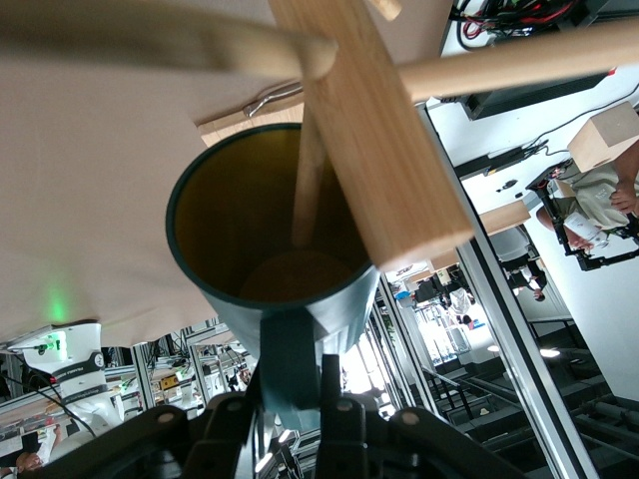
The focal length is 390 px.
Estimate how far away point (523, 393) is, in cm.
51.0
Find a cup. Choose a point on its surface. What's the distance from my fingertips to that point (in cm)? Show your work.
Where the fingertips would meet: at (298, 390), depth ≈ 16.4 cm
Cup: at (296, 304), depth ≈ 11.7 cm
Ahead = object depth − fingertip depth = 11.7 − 16.4 = -4.7 cm
Right of the fingertips ≈ 0.2 cm
Down from the fingertips ≈ -4.4 cm
Total distance = √(ahead² + right² + down²) = √((-4.7)² + 0.2² + (-4.4)²) = 6.4 cm
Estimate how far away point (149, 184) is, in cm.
55.8
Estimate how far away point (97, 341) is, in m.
1.127
